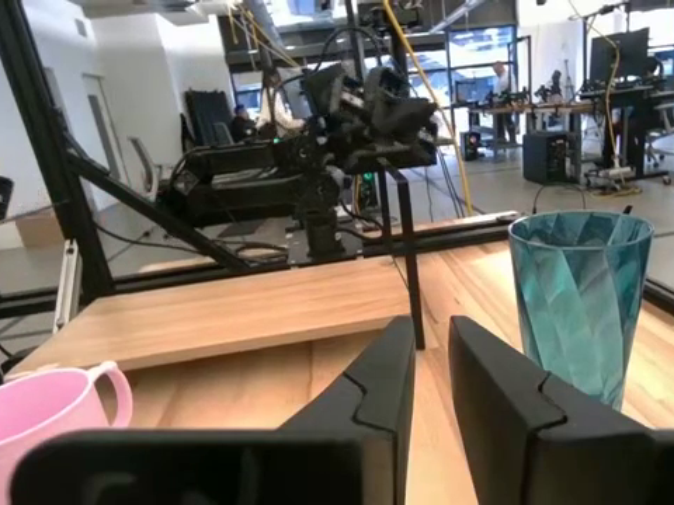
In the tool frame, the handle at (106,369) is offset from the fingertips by 23.4cm to the left, 15.0cm down and 20.2cm forward.
